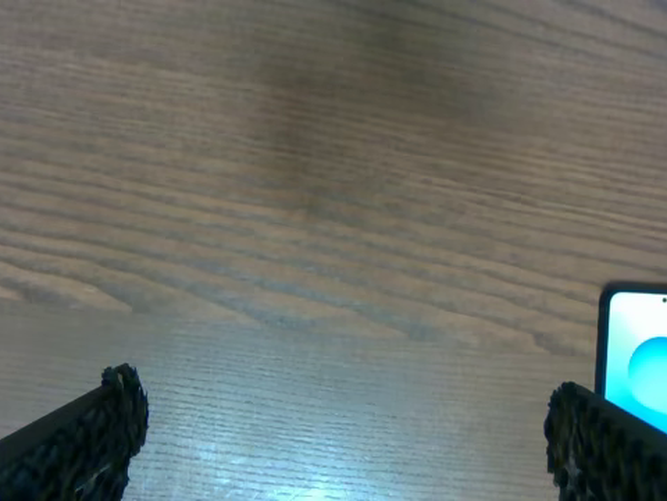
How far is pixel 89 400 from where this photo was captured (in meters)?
0.086

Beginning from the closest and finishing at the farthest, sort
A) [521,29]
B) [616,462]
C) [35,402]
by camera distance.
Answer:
[616,462]
[35,402]
[521,29]

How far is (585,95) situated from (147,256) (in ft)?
0.941

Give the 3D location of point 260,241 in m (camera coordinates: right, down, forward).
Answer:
(-0.043, -0.005, 0.268)

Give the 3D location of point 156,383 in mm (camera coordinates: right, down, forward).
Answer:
(-102, 77, 263)

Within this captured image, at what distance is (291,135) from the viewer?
0.885 feet

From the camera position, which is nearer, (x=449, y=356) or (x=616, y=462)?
(x=616, y=462)

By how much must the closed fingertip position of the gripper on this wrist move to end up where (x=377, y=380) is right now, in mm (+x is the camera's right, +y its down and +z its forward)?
(24, 44, 174)

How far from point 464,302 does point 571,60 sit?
16.8cm

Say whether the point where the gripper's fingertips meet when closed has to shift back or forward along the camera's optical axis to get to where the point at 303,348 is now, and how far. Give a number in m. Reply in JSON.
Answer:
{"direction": "forward", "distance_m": 0.172}

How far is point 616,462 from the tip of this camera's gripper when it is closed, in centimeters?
5.1

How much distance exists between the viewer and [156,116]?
266 mm

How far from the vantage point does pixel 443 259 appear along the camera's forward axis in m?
0.273

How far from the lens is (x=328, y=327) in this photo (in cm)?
26.9

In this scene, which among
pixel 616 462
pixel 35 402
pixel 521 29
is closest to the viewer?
pixel 616 462

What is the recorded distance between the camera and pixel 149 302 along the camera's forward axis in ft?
0.864

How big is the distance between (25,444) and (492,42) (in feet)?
0.986

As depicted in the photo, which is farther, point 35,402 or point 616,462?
point 35,402

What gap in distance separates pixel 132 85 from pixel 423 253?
0.198 meters

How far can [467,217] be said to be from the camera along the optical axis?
0.275 m

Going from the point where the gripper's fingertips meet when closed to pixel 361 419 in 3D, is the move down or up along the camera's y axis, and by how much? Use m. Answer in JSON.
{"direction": "down", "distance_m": 0.067}

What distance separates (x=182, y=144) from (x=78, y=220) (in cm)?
7.4

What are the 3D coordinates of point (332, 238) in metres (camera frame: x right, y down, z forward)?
(0.000, -0.007, 0.270)

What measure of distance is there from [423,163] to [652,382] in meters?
0.195

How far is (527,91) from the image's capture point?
0.914 ft

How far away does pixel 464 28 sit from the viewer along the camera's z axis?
0.909 feet
